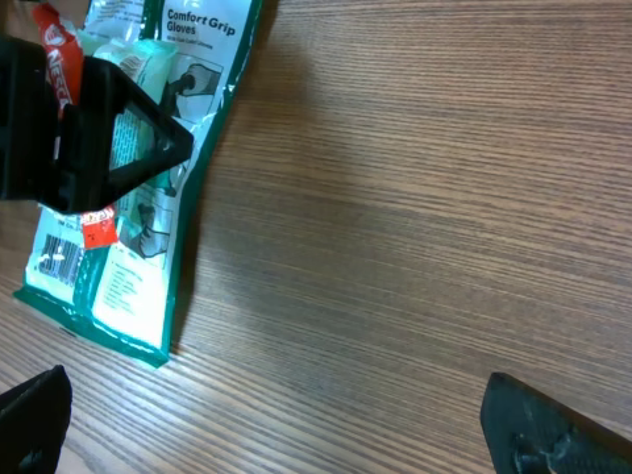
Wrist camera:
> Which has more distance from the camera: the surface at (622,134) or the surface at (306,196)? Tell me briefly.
Probably the surface at (306,196).
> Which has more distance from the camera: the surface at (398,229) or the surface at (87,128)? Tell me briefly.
Probably the surface at (398,229).
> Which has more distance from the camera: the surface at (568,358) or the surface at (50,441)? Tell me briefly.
Probably the surface at (568,358).
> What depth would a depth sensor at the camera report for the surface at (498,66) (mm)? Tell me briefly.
It's about 222 millimeters away.
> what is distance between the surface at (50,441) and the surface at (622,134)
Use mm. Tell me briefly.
roughly 249 millimeters
